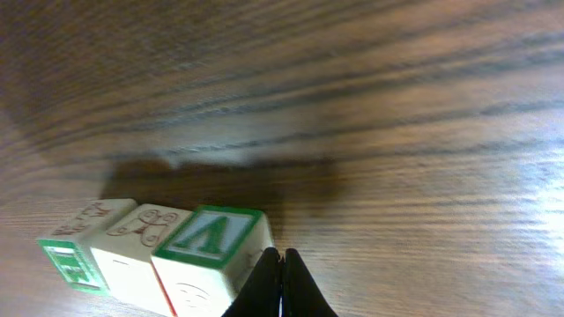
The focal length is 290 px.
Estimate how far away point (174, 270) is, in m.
0.089
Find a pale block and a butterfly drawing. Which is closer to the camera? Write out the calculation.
Pale block: pixel (206, 258), depth ≈ 8.6 cm
Butterfly drawing: pixel (150, 224), depth ≈ 11.2 cm
Depths: 8.6 < 11.2
Closer to the camera: pale block
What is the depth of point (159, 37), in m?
0.091
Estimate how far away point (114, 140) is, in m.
0.121
